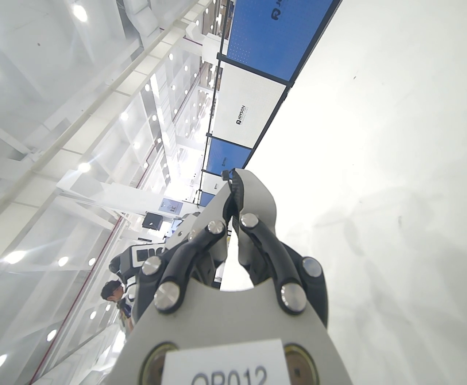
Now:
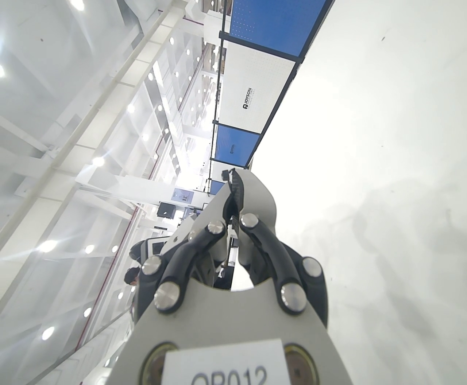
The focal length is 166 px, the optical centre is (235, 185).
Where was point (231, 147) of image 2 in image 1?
[223, 160]
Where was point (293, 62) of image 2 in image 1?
[284, 86]
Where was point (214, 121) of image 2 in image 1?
[208, 134]
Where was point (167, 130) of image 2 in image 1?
[159, 140]
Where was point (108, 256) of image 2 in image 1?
[84, 270]
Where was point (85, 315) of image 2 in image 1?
[48, 338]
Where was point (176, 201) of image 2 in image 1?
[164, 212]
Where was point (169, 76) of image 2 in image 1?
[166, 88]
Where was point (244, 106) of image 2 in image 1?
[237, 122]
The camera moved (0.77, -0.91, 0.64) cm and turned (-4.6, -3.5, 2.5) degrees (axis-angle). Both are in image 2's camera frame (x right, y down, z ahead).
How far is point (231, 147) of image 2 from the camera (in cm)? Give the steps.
In image 1: (223, 160)
Lens distortion: small
With the camera's turn undone = (223, 160) rotated by (4.6, 3.5, -2.5) degrees = (232, 147)
Disparity in x = 232 - 231 = 1 px, too small to triangulate
Depth ≈ 372.0 cm
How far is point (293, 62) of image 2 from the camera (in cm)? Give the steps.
In image 1: (284, 86)
Lens distortion: small
With the camera's turn undone = (284, 86) rotated by (4.6, 3.5, -2.5) degrees = (293, 62)
Disparity in x = 293 - 293 = 0 px, too small to triangulate
Depth ≈ 209.8 cm
